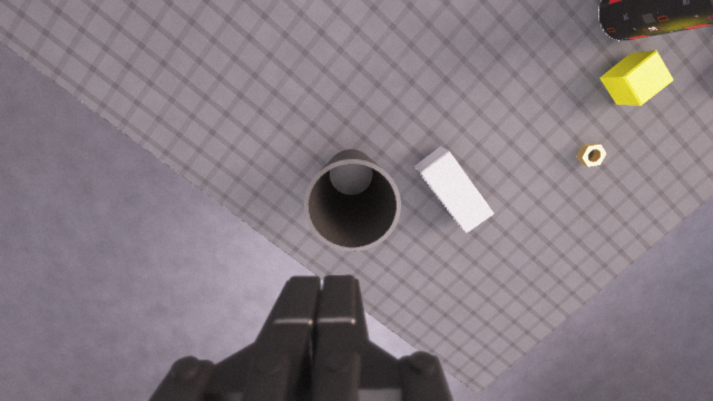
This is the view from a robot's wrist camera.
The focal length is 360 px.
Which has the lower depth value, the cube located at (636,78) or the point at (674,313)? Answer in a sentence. Measured from the camera, the closer of the cube located at (636,78) and the point at (674,313) is the cube located at (636,78).
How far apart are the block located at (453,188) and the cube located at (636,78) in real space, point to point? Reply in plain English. Straight-line distance, the block located at (453,188) to the cube located at (636,78): 17.1 cm.
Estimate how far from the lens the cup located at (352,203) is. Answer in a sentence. The distance between the lens and the cup located at (352,203) is 32.7 cm.
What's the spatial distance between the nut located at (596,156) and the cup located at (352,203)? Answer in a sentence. The distance of the nut located at (596,156) from the cup located at (352,203) is about 23.7 cm.
